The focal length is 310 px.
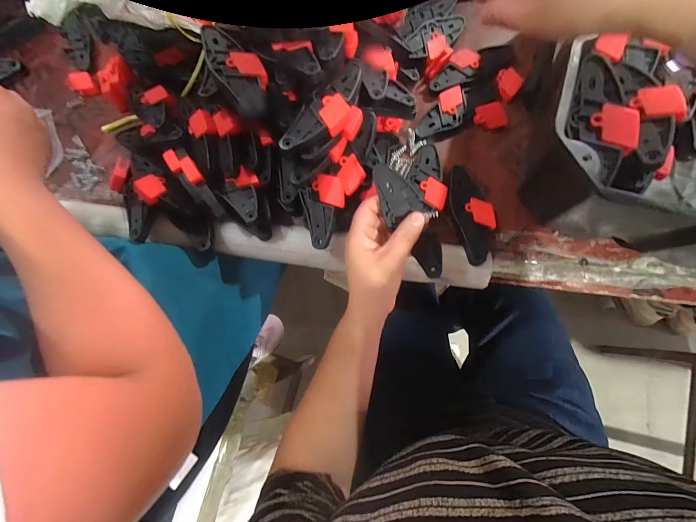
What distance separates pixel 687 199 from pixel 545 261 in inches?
7.27

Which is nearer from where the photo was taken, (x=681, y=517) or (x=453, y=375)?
(x=681, y=517)

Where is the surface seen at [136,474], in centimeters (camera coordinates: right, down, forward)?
(-12.4, 12.5, 18.0)

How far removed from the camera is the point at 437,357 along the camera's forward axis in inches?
21.65

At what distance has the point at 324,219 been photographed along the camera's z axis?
34.3 centimetres

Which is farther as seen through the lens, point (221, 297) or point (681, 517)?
point (221, 297)

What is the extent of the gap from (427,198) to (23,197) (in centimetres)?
37.7

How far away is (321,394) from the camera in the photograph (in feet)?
1.040

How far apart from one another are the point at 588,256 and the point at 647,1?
27.6 centimetres

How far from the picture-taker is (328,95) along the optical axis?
0.317m

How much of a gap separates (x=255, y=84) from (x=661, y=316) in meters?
1.292

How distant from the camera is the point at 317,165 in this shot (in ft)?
1.046

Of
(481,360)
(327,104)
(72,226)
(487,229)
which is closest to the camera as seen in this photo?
(72,226)

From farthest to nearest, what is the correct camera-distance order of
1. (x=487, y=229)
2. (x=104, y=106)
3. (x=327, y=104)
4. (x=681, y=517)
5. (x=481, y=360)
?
(x=481, y=360) > (x=104, y=106) > (x=487, y=229) > (x=327, y=104) > (x=681, y=517)

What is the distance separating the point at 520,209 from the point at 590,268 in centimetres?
10.6

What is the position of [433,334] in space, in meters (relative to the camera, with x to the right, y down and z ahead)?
(0.154, 0.133, 0.559)

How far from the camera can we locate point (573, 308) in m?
1.041

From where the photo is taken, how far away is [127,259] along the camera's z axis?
14.06 inches

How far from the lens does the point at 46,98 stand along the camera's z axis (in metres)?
0.442

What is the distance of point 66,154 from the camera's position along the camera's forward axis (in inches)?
16.18

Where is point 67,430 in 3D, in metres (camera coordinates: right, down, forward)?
(-0.137, 0.083, 0.151)

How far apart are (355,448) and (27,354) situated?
11.53 inches
